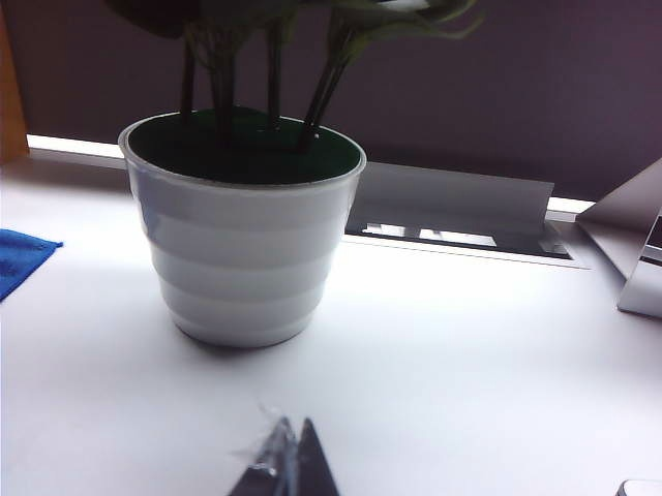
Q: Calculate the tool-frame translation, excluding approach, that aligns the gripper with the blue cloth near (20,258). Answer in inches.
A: left: 10.6 in, then down: 4.9 in
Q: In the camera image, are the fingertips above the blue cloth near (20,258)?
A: no
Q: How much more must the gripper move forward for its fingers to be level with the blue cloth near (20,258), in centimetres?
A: roughly 28.4 cm
